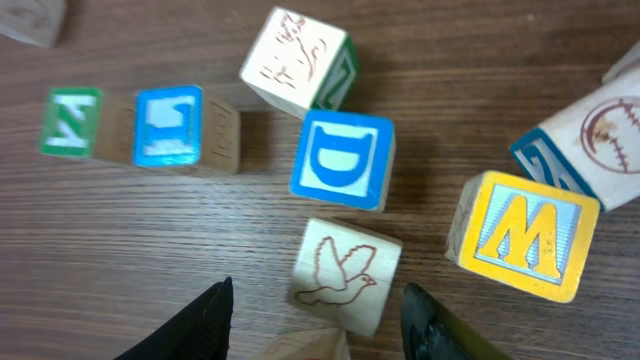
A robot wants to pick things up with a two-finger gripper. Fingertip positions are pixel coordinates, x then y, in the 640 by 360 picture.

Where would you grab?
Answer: [[287, 254], [420, 288]]

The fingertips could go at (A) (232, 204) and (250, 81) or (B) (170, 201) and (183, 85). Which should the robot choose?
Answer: B

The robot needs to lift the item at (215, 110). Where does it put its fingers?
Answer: [[204, 228], [205, 59]]

